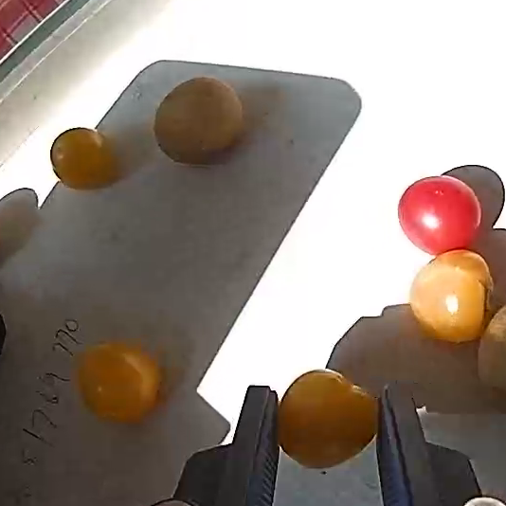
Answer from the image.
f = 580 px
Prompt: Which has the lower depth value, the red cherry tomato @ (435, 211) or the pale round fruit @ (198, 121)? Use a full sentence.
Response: Of the red cherry tomato @ (435, 211) and the pale round fruit @ (198, 121), the camera is closer to the red cherry tomato.

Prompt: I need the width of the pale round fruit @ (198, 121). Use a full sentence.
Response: To grasp the pale round fruit @ (198, 121), the gripper must open about 2.8cm.

